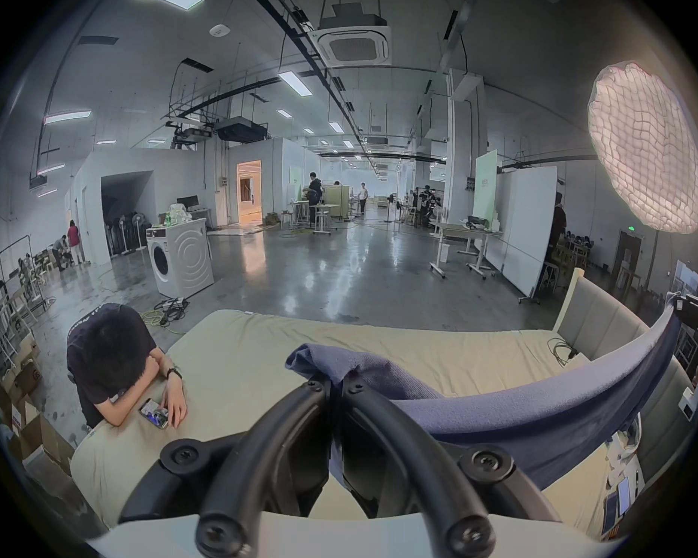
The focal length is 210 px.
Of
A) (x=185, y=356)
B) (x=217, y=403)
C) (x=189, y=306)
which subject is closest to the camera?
(x=217, y=403)

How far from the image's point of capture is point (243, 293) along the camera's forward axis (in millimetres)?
2240

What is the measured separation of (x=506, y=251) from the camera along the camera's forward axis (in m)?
2.971

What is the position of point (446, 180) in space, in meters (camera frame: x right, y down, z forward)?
(2.817, -2.861, 5.338)

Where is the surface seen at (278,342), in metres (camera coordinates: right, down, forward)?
(-0.292, 0.264, 0.826)

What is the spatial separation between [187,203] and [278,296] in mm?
5970

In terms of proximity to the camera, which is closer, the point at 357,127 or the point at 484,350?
the point at 484,350

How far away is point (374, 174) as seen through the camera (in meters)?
6.294

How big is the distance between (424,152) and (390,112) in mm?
1744

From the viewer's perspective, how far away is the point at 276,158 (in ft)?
19.305

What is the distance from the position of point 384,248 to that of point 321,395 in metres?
4.284

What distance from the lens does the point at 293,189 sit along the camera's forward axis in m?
6.480

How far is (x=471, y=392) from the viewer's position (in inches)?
23.01

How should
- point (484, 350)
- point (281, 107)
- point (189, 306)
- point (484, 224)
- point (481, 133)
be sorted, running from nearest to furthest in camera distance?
1. point (484, 350)
2. point (189, 306)
3. point (484, 224)
4. point (481, 133)
5. point (281, 107)

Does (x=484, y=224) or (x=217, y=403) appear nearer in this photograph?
(x=217, y=403)

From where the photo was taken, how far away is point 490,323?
1.803m

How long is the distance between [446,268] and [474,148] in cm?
403.6

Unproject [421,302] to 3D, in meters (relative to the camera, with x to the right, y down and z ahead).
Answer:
(0.786, 0.251, 2.216)

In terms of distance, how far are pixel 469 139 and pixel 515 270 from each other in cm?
415.4

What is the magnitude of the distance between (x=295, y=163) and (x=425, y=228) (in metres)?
4.790

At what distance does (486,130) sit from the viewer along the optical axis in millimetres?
4190

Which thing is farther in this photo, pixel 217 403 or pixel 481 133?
pixel 481 133

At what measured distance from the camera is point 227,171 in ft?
19.813
